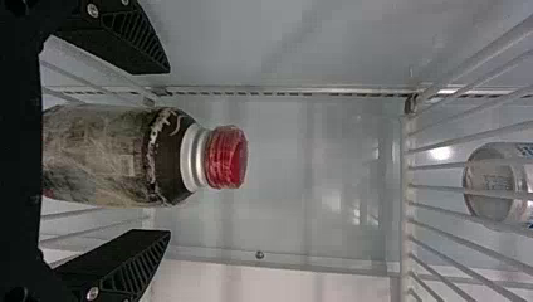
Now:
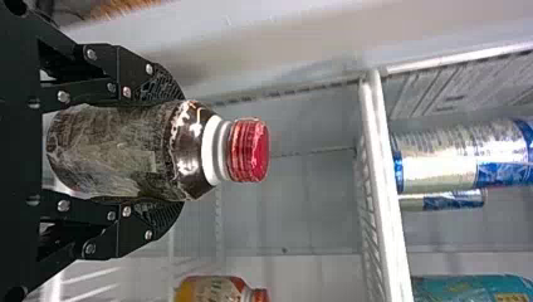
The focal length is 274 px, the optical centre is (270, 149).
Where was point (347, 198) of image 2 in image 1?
[376, 180]
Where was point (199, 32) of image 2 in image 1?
out of view
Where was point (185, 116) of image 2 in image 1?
moved
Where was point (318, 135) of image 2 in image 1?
[385, 41]
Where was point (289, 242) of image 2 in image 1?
[270, 243]
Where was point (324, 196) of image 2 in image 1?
[338, 174]
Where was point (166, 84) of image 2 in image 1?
moved
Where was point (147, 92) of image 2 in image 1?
moved
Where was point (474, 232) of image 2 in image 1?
out of view
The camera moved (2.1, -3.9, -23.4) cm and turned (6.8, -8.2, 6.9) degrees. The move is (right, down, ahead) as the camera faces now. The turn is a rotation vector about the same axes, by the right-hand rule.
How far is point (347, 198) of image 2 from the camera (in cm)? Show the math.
Match in image 1: (376, 180)
Lens distortion: small
Corrected for the turn = (376, 180) rotated by (-6.8, 8.2, -6.9) degrees = (432, 200)
Parallax in x = 432 - 347 = 85 px
Pixels from centre = 432 - 270 = 162 px
Depth = (focal length * move right - pixels from centre * move ahead) / parallax = (274 * 2.1 - 162 * (-23.4)) / 85 = (575.4 - (-3790.8)) / 85 = 4366.2 / 85 = 51.4 cm
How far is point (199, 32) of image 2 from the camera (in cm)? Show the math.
Match in image 1: out of view, so can't triangulate
Estimated depth: about 18.4 cm
